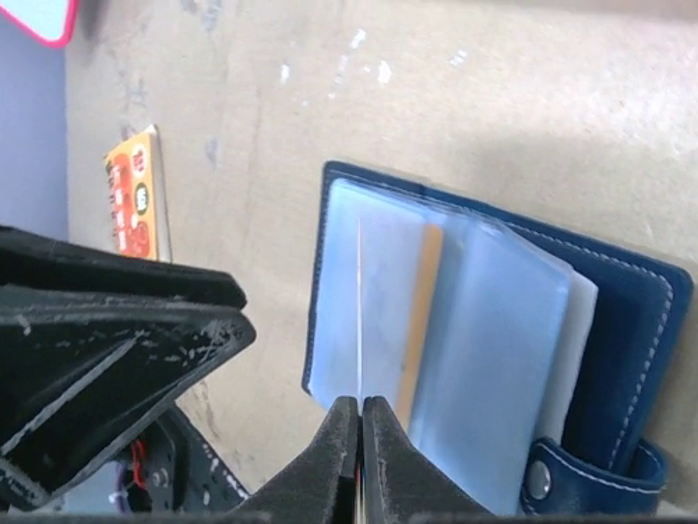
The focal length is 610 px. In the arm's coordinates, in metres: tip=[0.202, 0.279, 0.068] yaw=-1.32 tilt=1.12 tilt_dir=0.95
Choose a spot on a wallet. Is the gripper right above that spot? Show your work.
Wallet: at (596, 471)
Spot straight below the gripper: (483, 385)
Error right in the picture ~ 0.041 m
Error up in the picture ~ -0.013 m
Picture right, in the arm's axes = (cos(yaw), sin(yaw)) = (cos(-1.32), sin(-1.32)) = (0.248, -0.969)
Picture up, in the arm's axes = (-sin(yaw), cos(yaw)) = (0.969, 0.248)
Move = error right * picture right + error up * picture up = 0.041 * (0.248, -0.969) + (-0.013) * (0.969, 0.248) = (-0.002, -0.043) m
Goal = tip + move = (0.202, 0.279) + (-0.002, -0.043) = (0.200, 0.236) m
Distance to move = sqrt((-0.002)**2 + (-0.043)**2) = 0.043 m
Lined up (within 0.02 m)? 0.043 >= 0.02, so no
